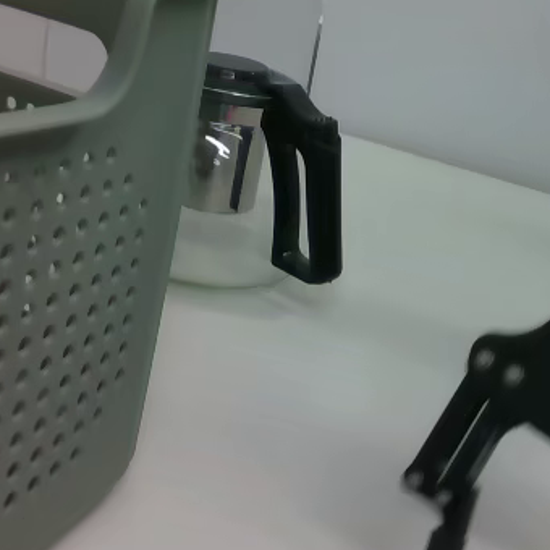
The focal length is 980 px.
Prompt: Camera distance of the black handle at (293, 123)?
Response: Approx. 51.6 centimeters.

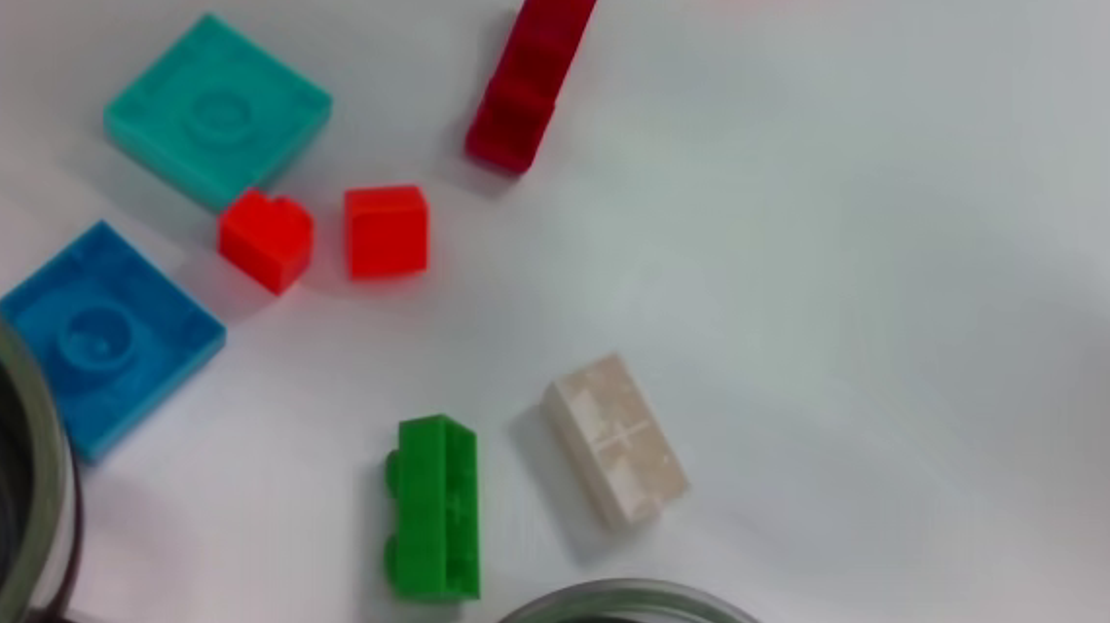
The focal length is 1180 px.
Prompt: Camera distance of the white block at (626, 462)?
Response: Approx. 23.4 centimeters.

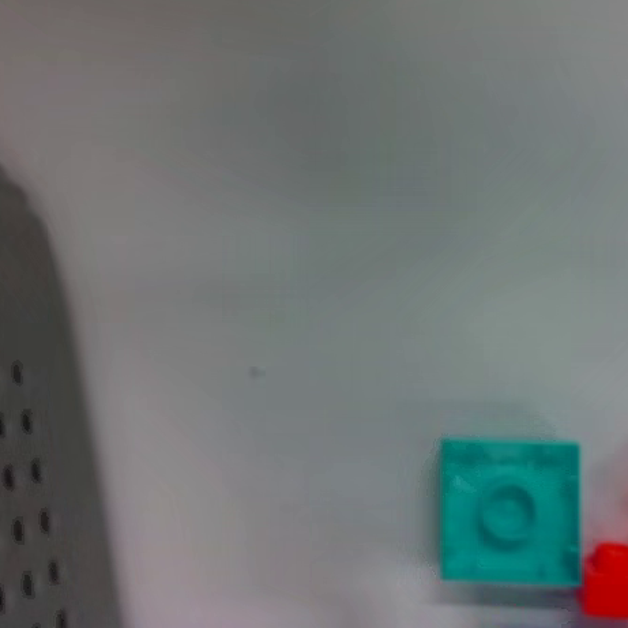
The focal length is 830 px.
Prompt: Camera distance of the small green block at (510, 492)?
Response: Approx. 19.5 centimeters.

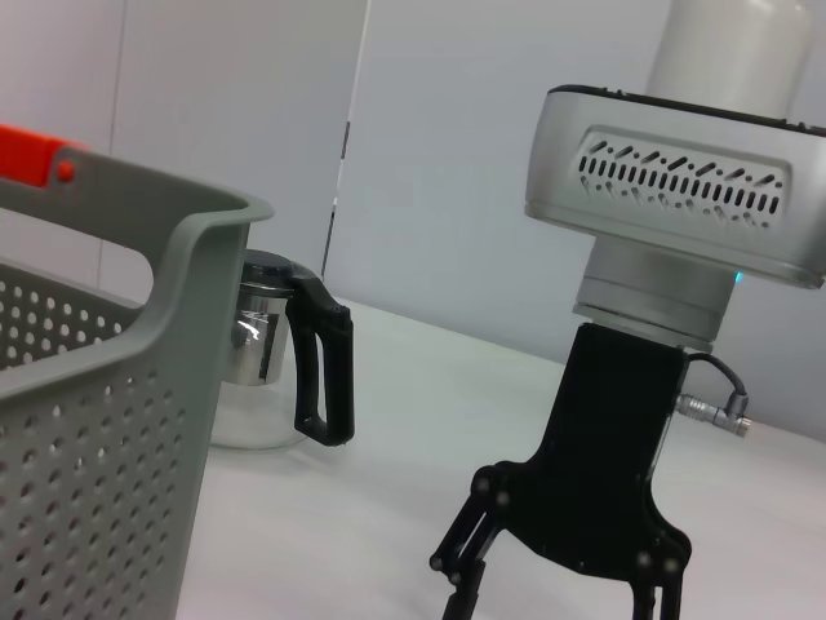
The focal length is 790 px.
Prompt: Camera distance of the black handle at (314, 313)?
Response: Approx. 49.1 centimeters.

